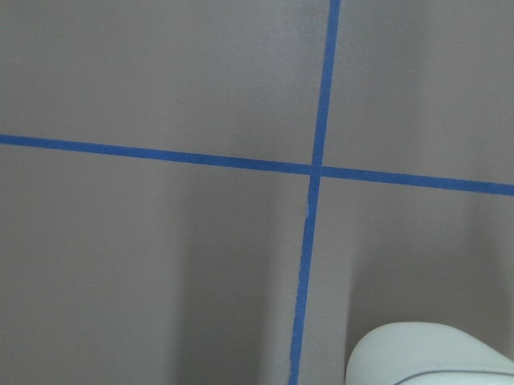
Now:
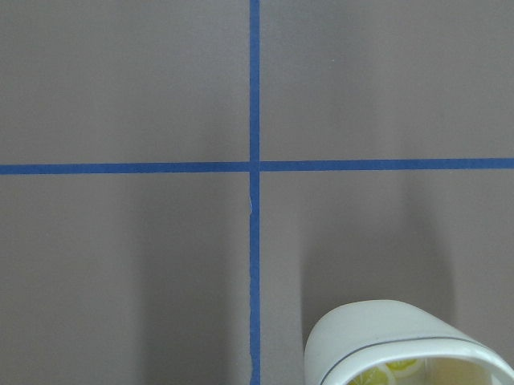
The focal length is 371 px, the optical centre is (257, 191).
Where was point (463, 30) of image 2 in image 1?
out of view
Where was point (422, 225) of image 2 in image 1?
[485, 252]
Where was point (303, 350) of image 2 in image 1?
[344, 362]
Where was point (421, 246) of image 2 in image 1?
[481, 273]
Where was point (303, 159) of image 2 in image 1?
[367, 168]
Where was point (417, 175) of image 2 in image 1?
[486, 198]
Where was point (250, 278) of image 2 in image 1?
[299, 283]
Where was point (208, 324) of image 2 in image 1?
[251, 322]
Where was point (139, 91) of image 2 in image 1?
[209, 83]
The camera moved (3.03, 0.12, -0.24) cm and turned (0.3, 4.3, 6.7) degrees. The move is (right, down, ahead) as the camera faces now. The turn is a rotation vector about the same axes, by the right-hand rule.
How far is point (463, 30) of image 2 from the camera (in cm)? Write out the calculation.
In image 1: out of view, so can't triangulate
Depth by eye ~ 36.1 cm
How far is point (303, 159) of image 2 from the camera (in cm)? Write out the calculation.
In image 1: (367, 168)
Lens distortion: small
With the camera's turn undone = (367, 168) rotated by (-0.3, -4.3, -6.7) degrees = (334, 160)
Parallax in x = 334 - 303 = 31 px
Pixels from centre = 334 - 257 = 77 px
Depth = (focal length * move right - pixels from centre * move ahead) / parallax = (371 * 3.03 - 77 * (-0.24)) / 31 = (1124.13 - (-18.48)) / 31 = 1142.61 / 31 = 36.9 cm
